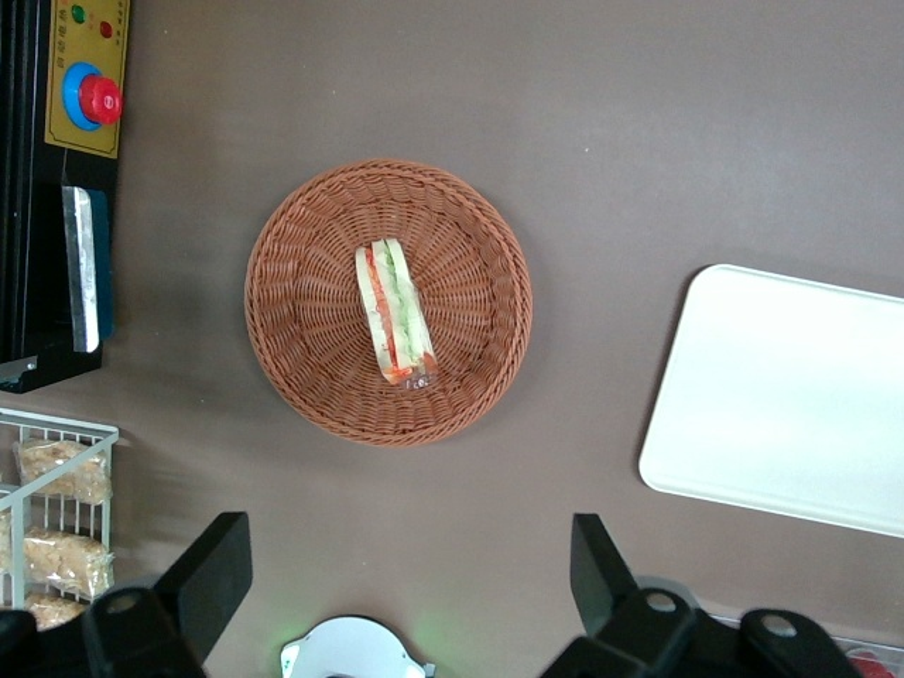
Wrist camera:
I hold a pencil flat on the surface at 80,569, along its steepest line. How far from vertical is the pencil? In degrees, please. approximately 87°
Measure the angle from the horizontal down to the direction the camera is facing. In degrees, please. approximately 77°
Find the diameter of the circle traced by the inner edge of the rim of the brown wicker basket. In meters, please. approximately 0.274 meters
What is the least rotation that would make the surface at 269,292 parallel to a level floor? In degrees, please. approximately 58°
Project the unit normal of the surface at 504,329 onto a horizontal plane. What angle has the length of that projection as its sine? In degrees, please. approximately 60°
